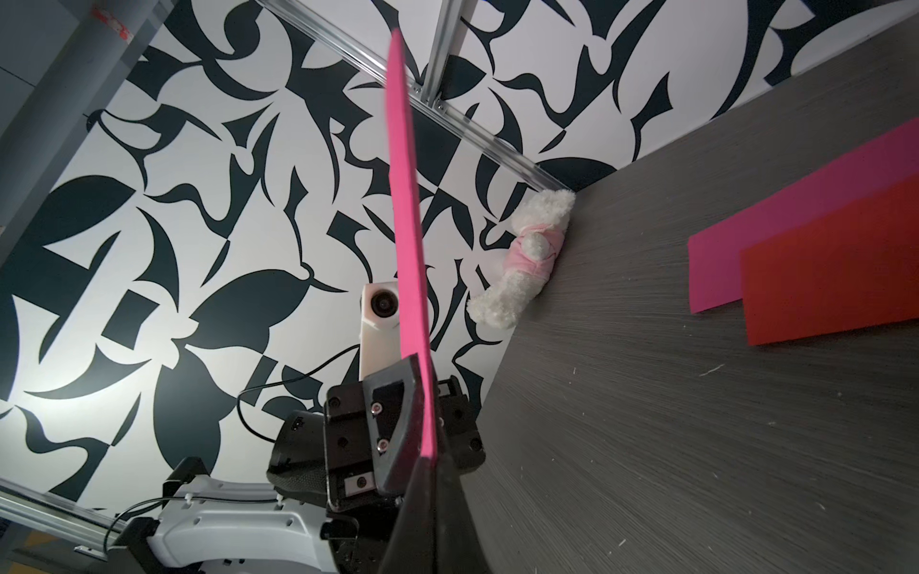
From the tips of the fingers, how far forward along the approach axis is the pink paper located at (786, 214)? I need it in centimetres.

Roughly 23.6cm ahead of the tips.

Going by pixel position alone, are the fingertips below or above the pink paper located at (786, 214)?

The fingertips appear below the pink paper located at (786, 214) in the frame.

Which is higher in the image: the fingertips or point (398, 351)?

In the image, point (398, 351) appears higher than the fingertips.

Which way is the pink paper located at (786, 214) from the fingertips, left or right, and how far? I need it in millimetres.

Best guess: 316mm to the right.

